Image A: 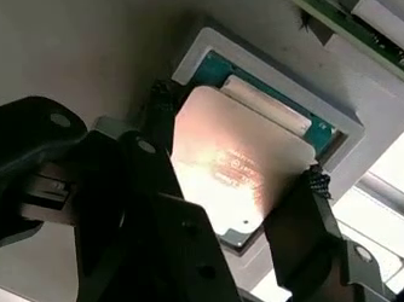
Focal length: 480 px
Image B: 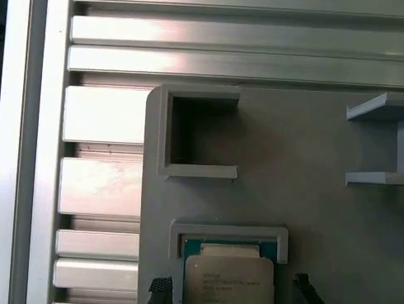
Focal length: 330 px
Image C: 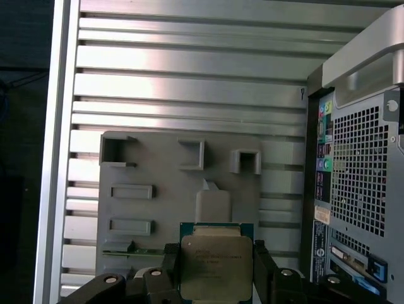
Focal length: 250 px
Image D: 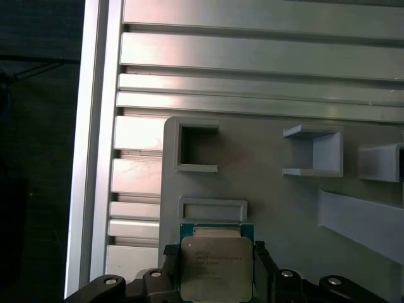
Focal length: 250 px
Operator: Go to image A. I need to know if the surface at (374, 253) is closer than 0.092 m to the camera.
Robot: Nope
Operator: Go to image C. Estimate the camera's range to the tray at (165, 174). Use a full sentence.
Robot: The camera sees the tray at (165, 174) at a depth of 0.340 m.
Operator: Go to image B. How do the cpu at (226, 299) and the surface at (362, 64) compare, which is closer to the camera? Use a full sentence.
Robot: The nearer to the camera, of the cpu at (226, 299) and the surface at (362, 64), is the cpu at (226, 299).
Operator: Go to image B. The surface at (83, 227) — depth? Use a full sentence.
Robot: The image puts the surface at (83, 227) at a depth of 0.184 m.
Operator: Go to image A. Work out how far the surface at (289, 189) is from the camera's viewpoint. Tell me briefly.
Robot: The scene depth at the surface at (289, 189) is 0.149 m.
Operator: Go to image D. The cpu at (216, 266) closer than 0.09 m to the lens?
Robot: Nope
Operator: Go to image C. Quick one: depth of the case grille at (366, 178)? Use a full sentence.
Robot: In camera coordinates, the case grille at (366, 178) has a depth of 0.231 m.
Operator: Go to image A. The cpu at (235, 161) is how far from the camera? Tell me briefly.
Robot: The cpu at (235, 161) sits 0.144 m from the camera.
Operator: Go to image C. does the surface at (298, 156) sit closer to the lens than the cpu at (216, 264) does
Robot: Nope
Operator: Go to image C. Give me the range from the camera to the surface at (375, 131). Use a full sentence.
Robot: Relative to the camera, the surface at (375, 131) sits at a depth of 0.220 m.
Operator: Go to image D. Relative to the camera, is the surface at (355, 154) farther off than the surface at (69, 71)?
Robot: Nope
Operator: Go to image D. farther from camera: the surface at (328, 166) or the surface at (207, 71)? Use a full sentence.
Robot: Between the surface at (328, 166) and the surface at (207, 71), the one lying at greater depth is the surface at (207, 71).
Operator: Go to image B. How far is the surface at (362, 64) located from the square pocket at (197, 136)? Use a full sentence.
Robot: The Euclidean distance from the surface at (362, 64) to the square pocket at (197, 136) measures 0.101 m.
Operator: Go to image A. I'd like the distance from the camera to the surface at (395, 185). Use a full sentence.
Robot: The surface at (395, 185) appears at a camera distance of 0.176 m.
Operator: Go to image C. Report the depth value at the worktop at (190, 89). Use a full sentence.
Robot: The distance between the lens and the worktop at (190, 89) is 0.350 m.
